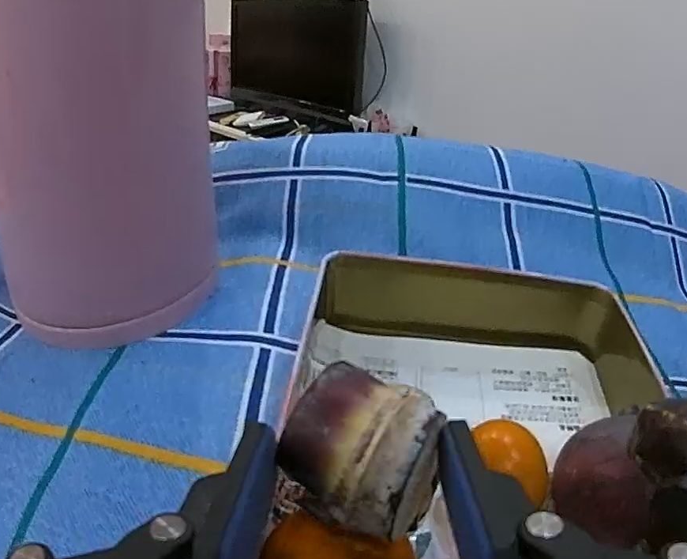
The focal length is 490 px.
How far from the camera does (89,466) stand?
0.163 m

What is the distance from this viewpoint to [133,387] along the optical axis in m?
0.207

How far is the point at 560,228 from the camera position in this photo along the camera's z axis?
0.328 meters

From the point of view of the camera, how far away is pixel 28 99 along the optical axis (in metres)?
0.166

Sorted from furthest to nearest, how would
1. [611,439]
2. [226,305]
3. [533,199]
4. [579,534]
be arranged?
1. [533,199]
2. [226,305]
3. [611,439]
4. [579,534]

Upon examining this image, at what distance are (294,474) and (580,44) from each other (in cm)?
145.5

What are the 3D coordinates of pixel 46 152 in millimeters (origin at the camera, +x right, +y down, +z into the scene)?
(-131, -58, 180)

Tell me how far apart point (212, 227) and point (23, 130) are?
127 millimetres

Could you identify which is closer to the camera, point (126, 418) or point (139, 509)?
point (139, 509)

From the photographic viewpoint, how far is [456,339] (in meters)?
0.249

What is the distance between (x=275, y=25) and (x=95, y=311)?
1870mm

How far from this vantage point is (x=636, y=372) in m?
0.182

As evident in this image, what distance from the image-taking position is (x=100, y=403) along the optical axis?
0.638 feet

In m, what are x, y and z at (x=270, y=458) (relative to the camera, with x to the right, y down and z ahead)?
(-0.017, 0.042, 0.107)

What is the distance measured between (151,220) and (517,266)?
0.228 meters

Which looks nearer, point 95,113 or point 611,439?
point 611,439

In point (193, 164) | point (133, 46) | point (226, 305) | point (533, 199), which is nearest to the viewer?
point (133, 46)

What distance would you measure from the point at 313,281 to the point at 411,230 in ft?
0.252

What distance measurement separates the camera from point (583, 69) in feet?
3.881

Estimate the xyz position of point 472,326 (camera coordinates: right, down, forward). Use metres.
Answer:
(0.068, 0.024, 0.246)

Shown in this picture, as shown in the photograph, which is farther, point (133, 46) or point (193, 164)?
point (193, 164)

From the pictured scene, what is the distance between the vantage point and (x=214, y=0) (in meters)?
2.173

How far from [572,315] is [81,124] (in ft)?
0.828
